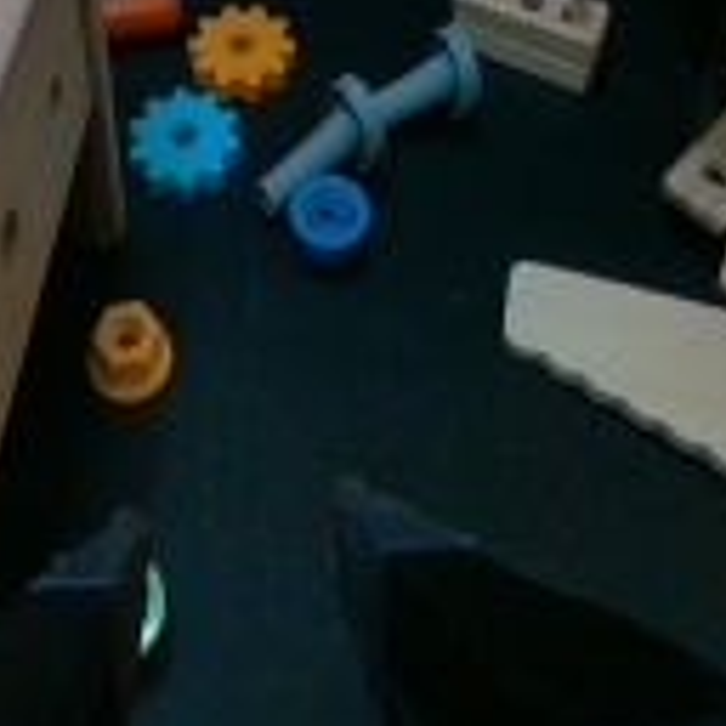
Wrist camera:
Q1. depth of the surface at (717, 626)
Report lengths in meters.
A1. 0.304 meters.

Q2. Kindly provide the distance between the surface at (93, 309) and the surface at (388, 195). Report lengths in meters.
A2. 0.131 meters.

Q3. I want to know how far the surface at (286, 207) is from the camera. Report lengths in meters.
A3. 0.383 meters.

